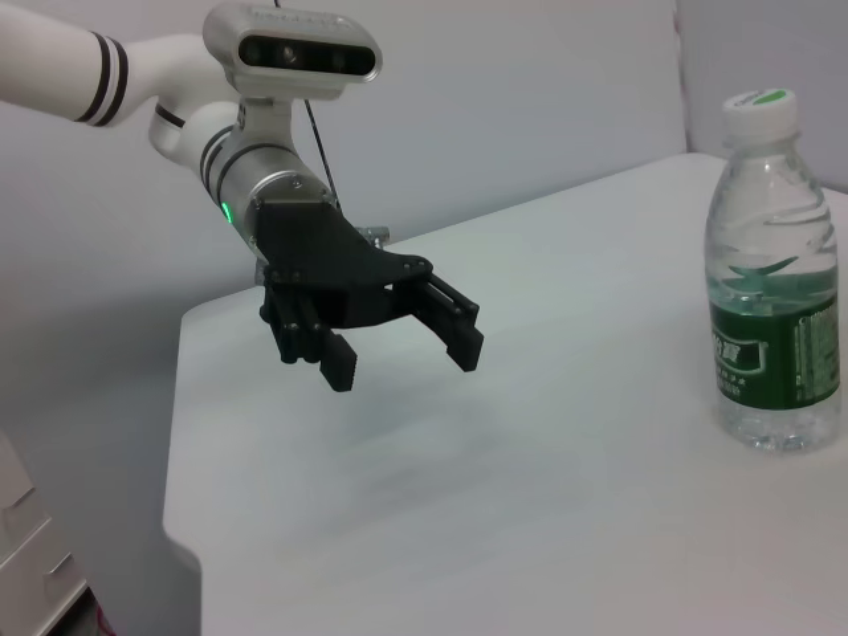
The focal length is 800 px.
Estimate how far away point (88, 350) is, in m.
0.851
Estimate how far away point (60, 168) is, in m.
0.782
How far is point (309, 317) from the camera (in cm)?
38.0
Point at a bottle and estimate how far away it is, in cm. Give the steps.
Position in the image: (770, 244)
Edges: (766, 92), (776, 451)
Size in the image = sqrt((776 - 766)**2 + (451 - 92)**2) = 359 px
Physical size ~ 18.2 cm
Depth = focal length * physical size / size in the image = 800 * 18.2 / 359 = 40.6 cm
